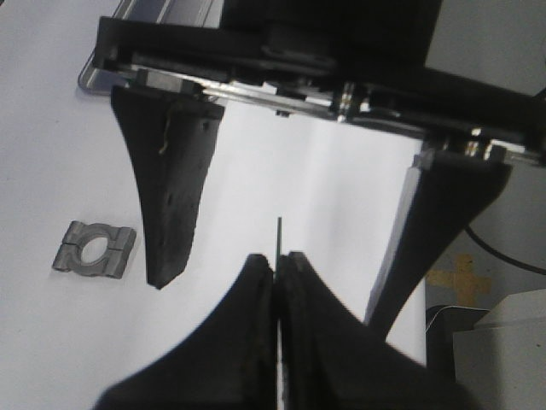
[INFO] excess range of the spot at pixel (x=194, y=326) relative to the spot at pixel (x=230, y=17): 17 centimetres
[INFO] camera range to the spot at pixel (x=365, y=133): 36 centimetres
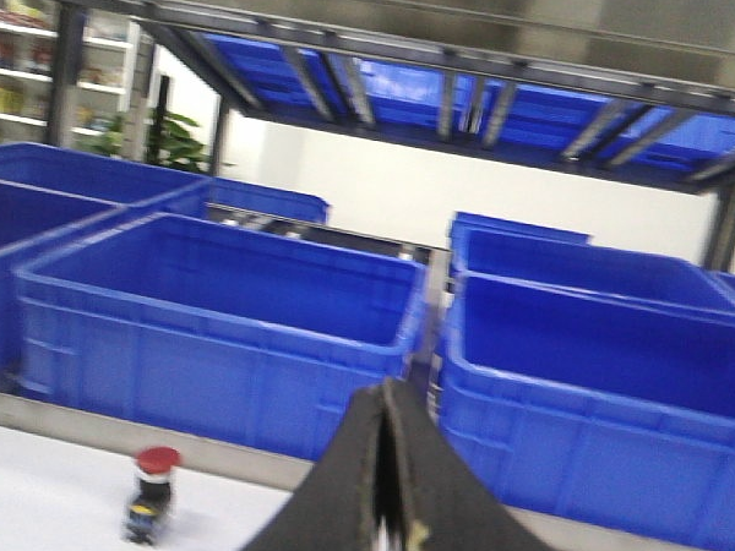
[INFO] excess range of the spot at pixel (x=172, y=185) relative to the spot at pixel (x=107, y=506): 68 centimetres
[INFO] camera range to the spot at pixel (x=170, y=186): 126 centimetres
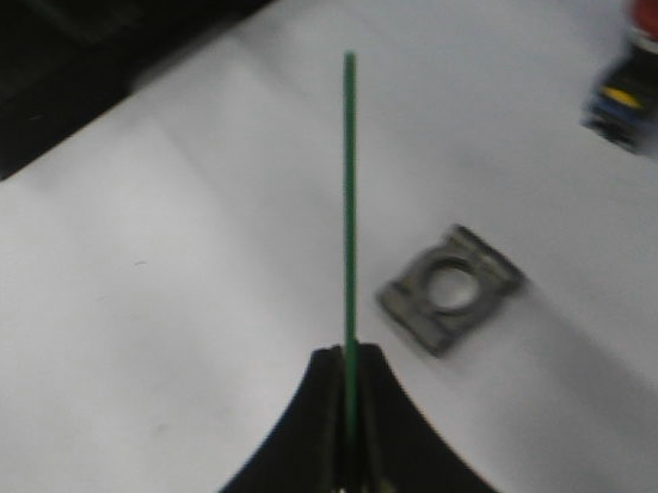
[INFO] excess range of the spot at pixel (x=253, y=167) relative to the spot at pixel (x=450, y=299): 6 centimetres
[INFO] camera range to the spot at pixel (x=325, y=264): 29 centimetres
